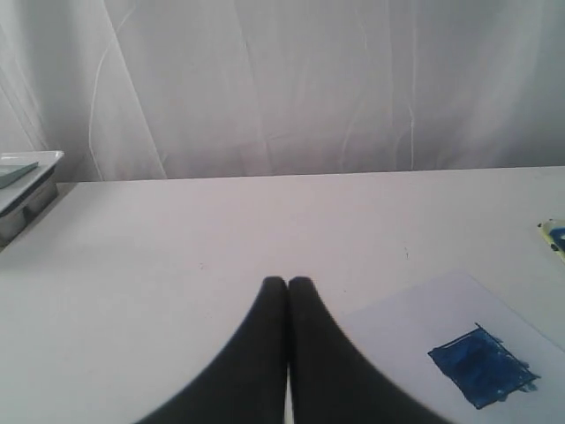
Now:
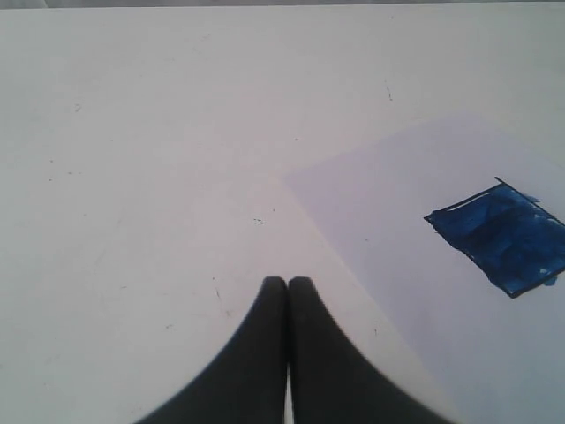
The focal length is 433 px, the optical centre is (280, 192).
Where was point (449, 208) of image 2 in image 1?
[444, 346]
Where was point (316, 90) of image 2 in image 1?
[355, 250]
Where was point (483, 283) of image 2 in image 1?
[461, 400]
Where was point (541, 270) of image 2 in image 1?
[498, 391]
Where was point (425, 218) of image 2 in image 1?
[428, 353]
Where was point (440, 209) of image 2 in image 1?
[437, 347]
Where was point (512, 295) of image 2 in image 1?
[478, 408]
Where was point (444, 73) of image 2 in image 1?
[445, 235]
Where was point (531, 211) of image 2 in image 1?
[495, 349]
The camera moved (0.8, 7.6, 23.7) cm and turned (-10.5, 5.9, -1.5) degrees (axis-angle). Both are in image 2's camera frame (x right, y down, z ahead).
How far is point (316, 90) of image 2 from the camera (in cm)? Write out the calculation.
Match in image 1: (355, 250)
Lens distortion: small
With the camera's turn undone = (355, 250) rotated by (10.5, -5.9, 1.5) degrees = (309, 171)
Shift in y = 171 - 90 = 81 px
Pixels from centre = 171 - 192 = -21 px
Depth = (focal length · move down - pixels from centre · move ahead) / shift = (433 · 7.6 - (-21) · 23.7) / 81 = (3290.8 - (-497.7)) / 81 = 3788.5 / 81 = 46.8 cm
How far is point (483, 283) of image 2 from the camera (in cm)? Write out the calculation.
Match in image 1: (461, 400)
Lens distortion: small
With the camera's turn undone = (461, 400) rotated by (10.5, -5.9, 1.5) degrees = (397, 308)
Shift in x = 397 - 483 = -86 px
Pixels from centre = 397 - 280 = 117 px
Depth = (focal length · move right - pixels from centre · move ahead) / shift = (433 · 0.8 - 117 · 23.7) / (-86) = (346.4 - 2772.9) / (-86) = -2426.5 / (-86) = 28.2 cm
